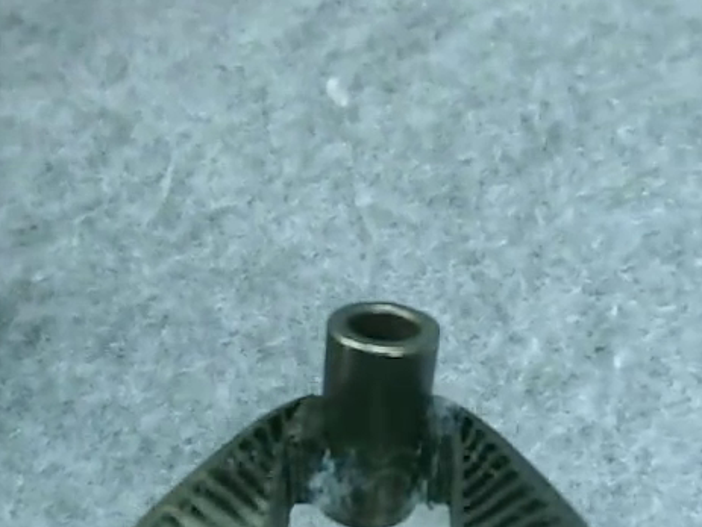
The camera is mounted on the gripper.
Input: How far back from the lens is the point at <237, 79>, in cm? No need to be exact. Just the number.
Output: 20
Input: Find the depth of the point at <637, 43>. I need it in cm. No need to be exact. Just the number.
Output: 17
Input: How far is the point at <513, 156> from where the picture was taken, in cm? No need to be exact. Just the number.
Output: 18
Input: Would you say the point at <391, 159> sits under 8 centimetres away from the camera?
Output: No.
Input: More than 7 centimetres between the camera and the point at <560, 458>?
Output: Yes.
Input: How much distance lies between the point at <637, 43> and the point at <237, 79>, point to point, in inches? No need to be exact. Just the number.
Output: 4
